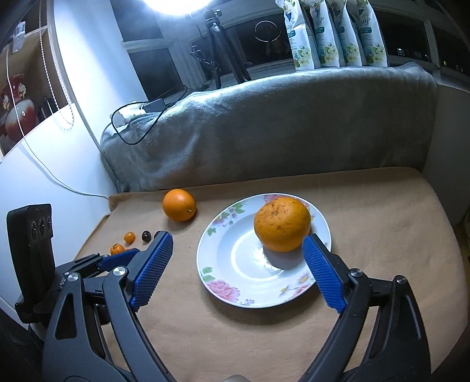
Question: width check, the large orange at (283, 222) vs 30mm: is it wider
Reply YES or NO.
Answer: YES

Question: Please estimate how far the tripod at (219, 39) lies from the large orange at (283, 222). Answer in mm.
Answer: 379mm

Question: If I'm looking through this camera, how far away is the white floral plate, in mm?
Answer: 219mm

